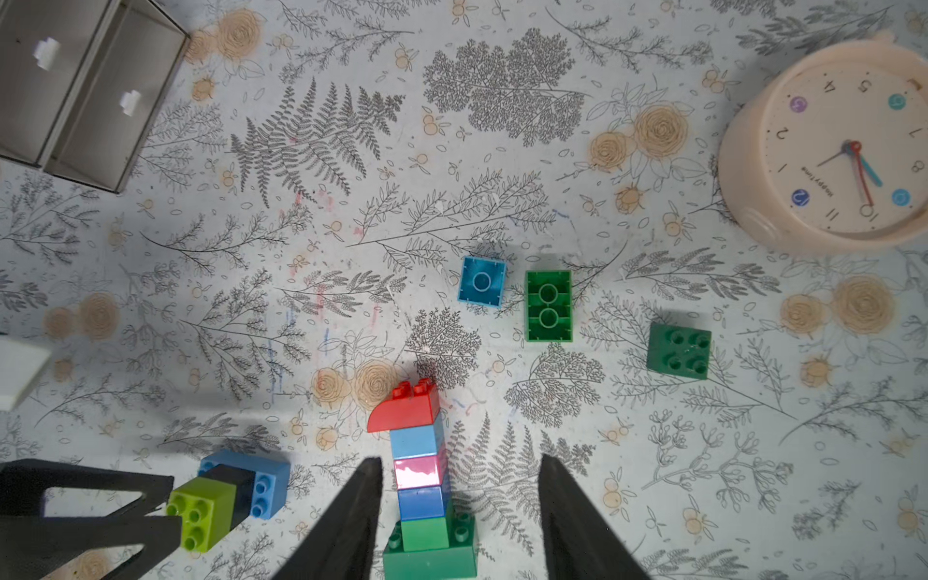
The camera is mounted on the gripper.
**If this photo were rotated 180 degrees, which side of the dark green square located at (680, 349) would the light blue square located at (482, 281) be on: right or left?**
right

**Suppose the picture is rotated 180 degrees. Which side of the gripper would the peach clock then be on, left or right?**
left

**If the wrist camera were aimed at the peach clock, which way should it pan to aim at the dark green square located at (680, 349), right or left?**
left

**Suppose the wrist-camera picture is spun 180 degrees. Of the peach clock or the light blue square located at (482, 281), which ends up closer to the image's bottom?**
the peach clock

